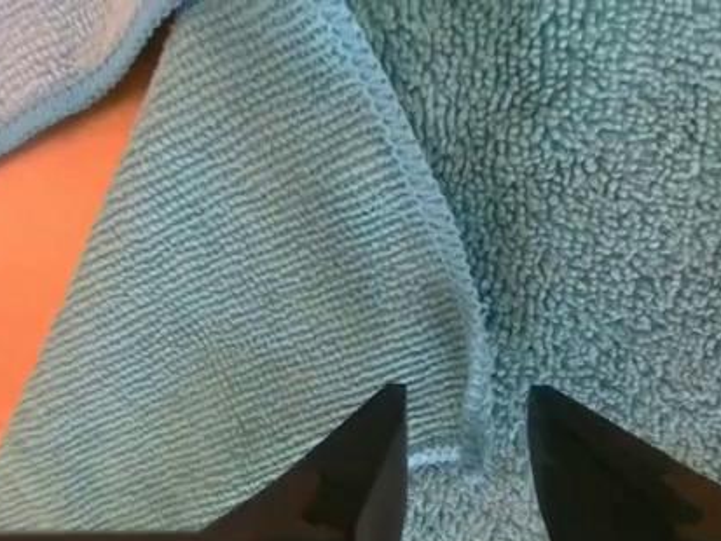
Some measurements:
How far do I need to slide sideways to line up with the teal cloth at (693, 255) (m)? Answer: 0.039 metres right
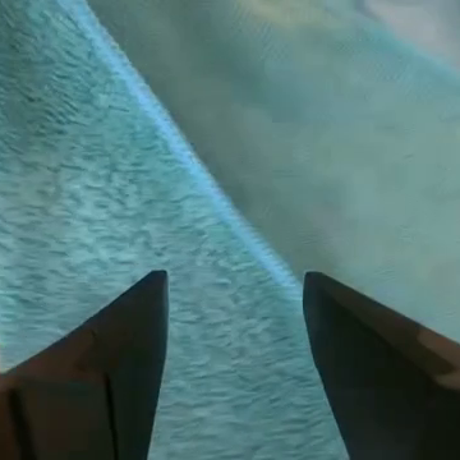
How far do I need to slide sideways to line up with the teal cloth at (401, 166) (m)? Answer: 0.073 metres right
